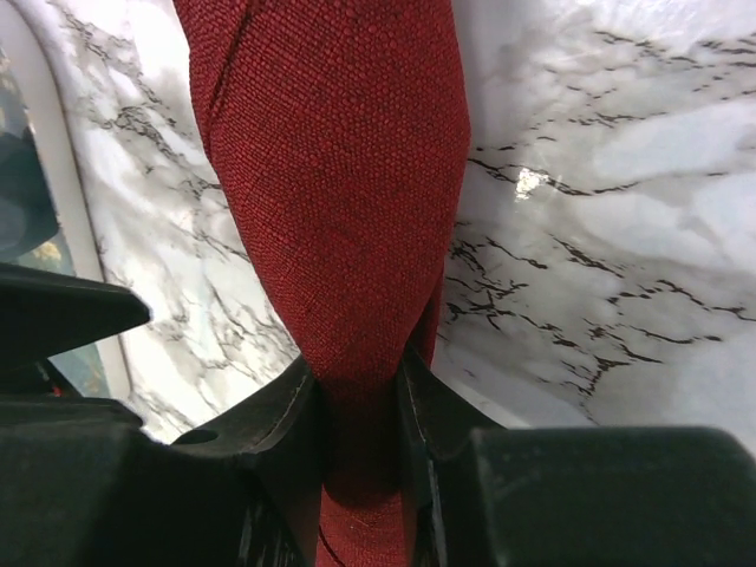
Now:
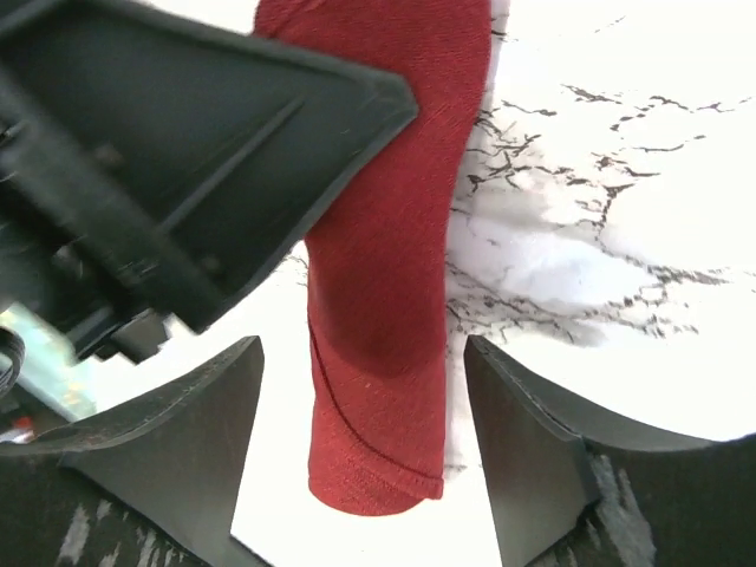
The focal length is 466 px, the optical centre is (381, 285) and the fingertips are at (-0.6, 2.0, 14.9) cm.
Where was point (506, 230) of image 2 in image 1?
[484, 365]
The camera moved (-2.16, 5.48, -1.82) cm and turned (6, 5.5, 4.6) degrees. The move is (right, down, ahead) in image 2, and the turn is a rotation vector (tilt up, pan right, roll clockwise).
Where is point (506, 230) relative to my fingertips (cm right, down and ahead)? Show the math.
Same point in image 1: (484, 365)
Lens distortion: small
With the camera's turn undone = (484, 365) rotated by (-6, -5.5, -4.6) degrees = (448, 408)
Disparity in y = 408 − 230 = 178 px
Pixels from centre = 408 − 285 = 123 px
Depth = (focal length × move down − pixels from centre × move ahead) / disparity = (466 × 5.48 − 123 × (-1.82)) / 178 = (2553.68 − (-223.86)) / 178 = 2777.54 / 178 = 15.6 cm
Right of the camera = (x − centre x) × depth / focal length = (506 − 381) × 15.6 / 466 = 4.2 cm
Down from the camera = (y − centre y) × depth / focal length = (230 − 285) × 15.6 / 466 = -1.8 cm
From the fingertips = (right, down, depth) − fingertips = (4.2, -1.8, 15.6) − (-0.6, 2.0, 14.9) = (4.8, -3.8, 0.7) cm
Between the fingers? no
